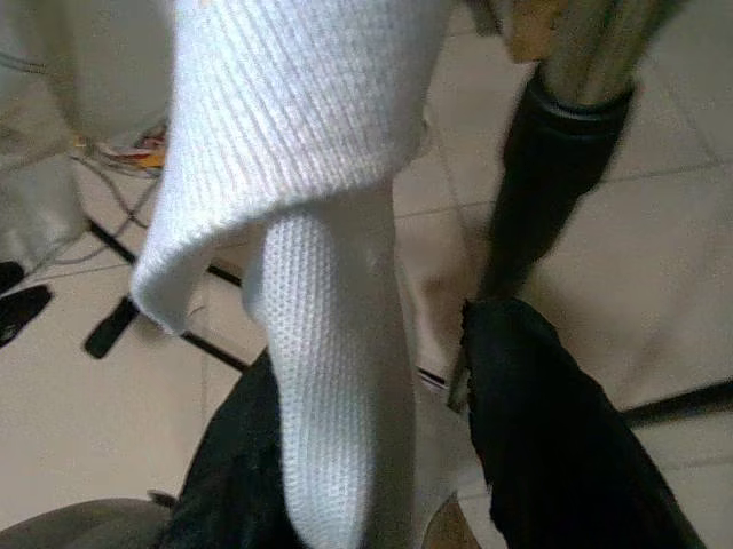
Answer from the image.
1. Is distance camera to the spot at (664, 345) smaller than 600 mm? Answer yes or no.
no
2. Does the gap between the lens and the white shirt at (326, 343) exceed 89 mm? Answer yes or no.
no
3. Which one is deeper in the image, the spot at (617, 293) or the spot at (316, 323)?
spot at (617, 293)
4. Estimate the real-world distance between the spot at (316, 323) and the white shirt at (326, 343). Report lengths in mm. Digits only.
3
5. Not the pixel distance, the real one: how far is the spot at (274, 415) from the spot at (664, 360)? Report lengths in mm. Digits only.
962
6. how far away is the spot at (242, 358) from the camera in this shot
Report lengths in mm. Digits only.
913
7. what's the real distance the spot at (617, 293) to the spot at (203, 452)
Report lengths in mm. Digits only.
949
